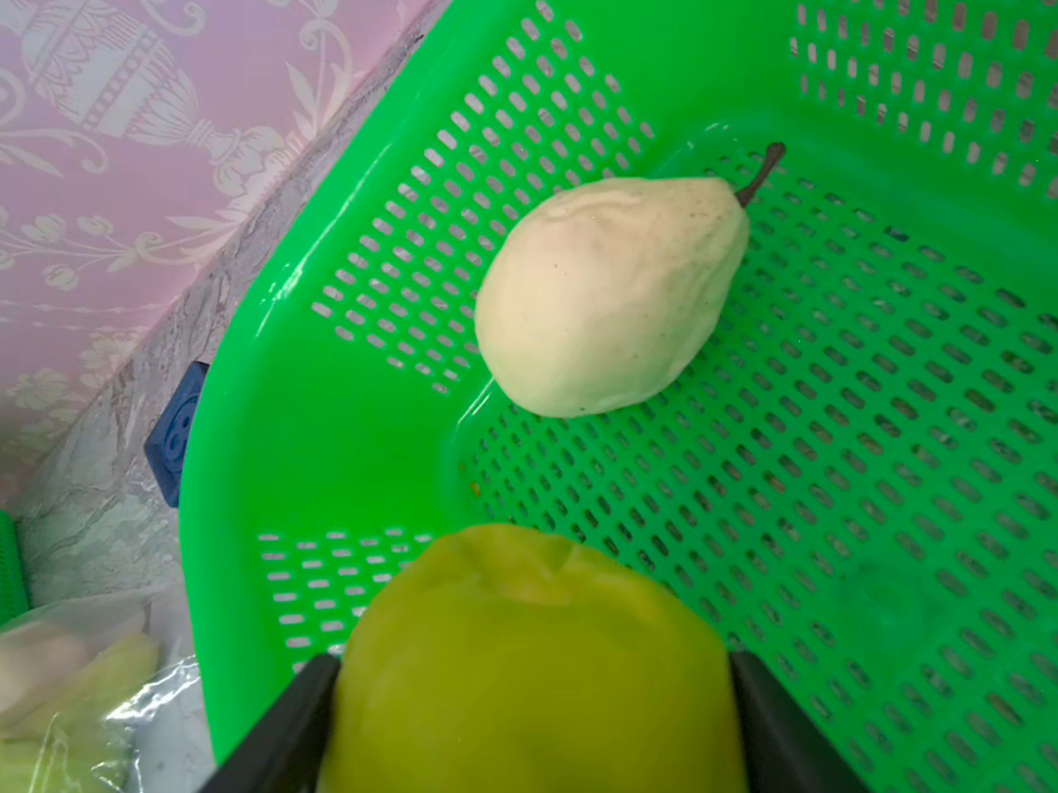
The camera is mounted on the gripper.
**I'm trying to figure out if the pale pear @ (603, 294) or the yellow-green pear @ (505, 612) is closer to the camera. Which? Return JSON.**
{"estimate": "yellow-green pear"}

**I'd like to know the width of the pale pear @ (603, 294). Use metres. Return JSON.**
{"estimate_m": 0.083}

